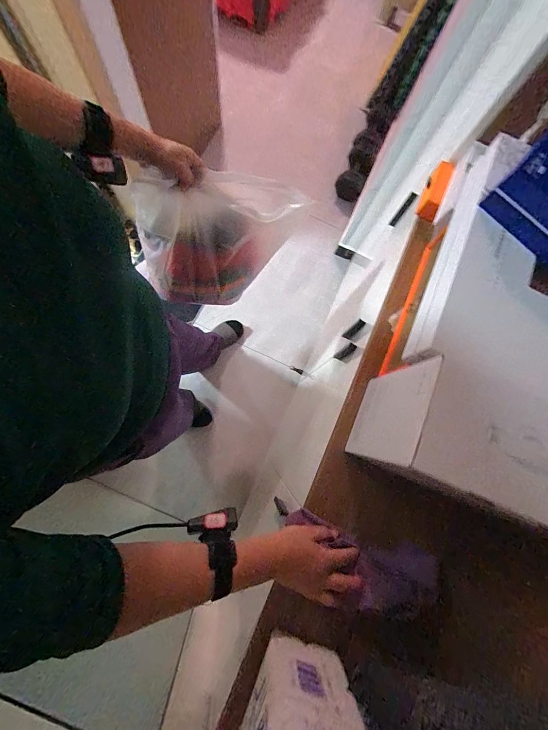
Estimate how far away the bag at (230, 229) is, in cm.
65.3
